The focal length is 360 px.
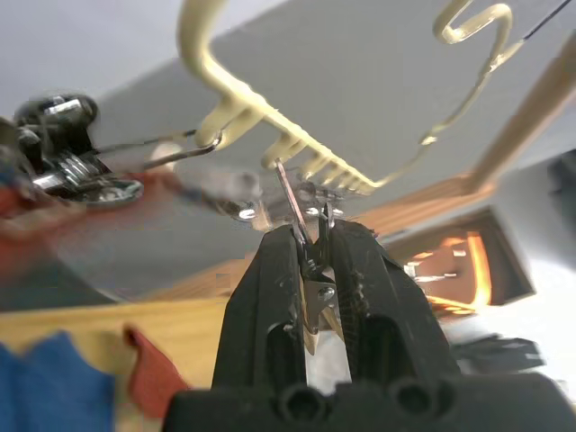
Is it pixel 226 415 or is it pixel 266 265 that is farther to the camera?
pixel 266 265

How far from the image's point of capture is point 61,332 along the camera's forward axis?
0.934 ft

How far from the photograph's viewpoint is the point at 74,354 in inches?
11.38

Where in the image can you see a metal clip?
(290, 197)

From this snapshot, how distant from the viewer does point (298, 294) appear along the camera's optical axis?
0.07m

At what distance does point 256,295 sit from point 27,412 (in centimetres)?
29.1

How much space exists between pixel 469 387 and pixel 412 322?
16mm

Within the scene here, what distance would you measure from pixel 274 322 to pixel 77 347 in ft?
1.06

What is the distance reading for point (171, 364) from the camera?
39.6 cm

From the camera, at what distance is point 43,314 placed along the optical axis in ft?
0.96

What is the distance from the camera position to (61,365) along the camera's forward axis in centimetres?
28.0

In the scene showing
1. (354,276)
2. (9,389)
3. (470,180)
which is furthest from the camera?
(470,180)

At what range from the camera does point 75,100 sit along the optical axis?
15.2 centimetres

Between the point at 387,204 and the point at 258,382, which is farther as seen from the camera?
the point at 387,204

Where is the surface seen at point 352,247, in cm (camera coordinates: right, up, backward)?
(1.5, -0.8, -8.2)

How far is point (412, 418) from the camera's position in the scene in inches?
1.85

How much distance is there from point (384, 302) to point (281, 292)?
0.066ft

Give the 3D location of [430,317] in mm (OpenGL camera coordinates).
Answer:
(26, -19, -64)
